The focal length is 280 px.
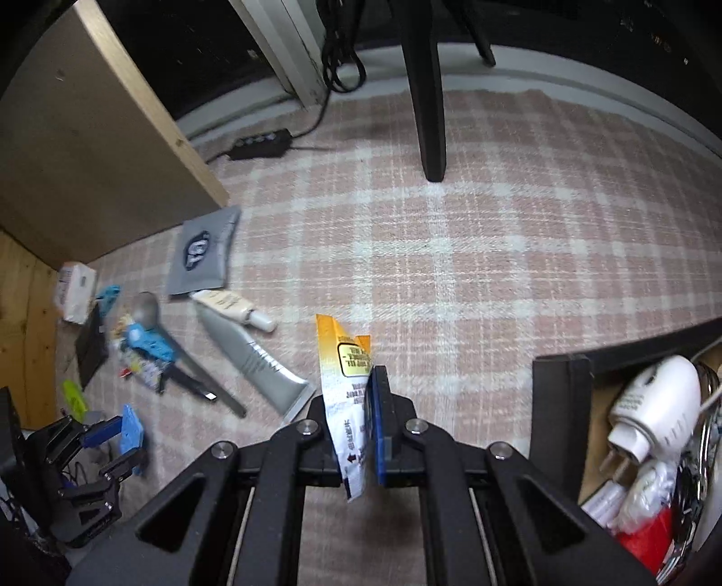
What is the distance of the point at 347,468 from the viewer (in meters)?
0.075

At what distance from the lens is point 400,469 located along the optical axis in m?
0.064

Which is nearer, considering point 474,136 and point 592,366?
point 592,366

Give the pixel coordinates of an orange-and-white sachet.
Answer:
[342,355]

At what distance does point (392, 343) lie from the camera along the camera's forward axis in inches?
6.49

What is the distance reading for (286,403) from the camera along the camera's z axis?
0.544 ft

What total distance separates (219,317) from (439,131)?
0.202 m

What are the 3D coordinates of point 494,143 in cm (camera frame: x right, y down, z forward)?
(10.6, -12.5, 17.6)

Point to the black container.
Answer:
(560, 374)

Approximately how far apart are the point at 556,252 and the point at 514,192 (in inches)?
2.03

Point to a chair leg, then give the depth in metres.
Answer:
(429,112), 0.133 metres

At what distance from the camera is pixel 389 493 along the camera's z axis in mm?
144

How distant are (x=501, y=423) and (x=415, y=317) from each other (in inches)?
3.35

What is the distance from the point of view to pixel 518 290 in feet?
0.500

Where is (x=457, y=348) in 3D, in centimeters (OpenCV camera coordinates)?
(5.7, 2.8, 15.5)

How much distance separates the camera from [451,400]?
0.149 m

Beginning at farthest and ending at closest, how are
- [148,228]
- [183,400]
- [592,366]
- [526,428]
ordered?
[148,228]
[183,400]
[526,428]
[592,366]

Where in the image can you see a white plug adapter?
[650,405]

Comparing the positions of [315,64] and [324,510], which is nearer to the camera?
[324,510]

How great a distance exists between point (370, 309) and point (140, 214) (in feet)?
0.834

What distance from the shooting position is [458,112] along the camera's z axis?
190 millimetres
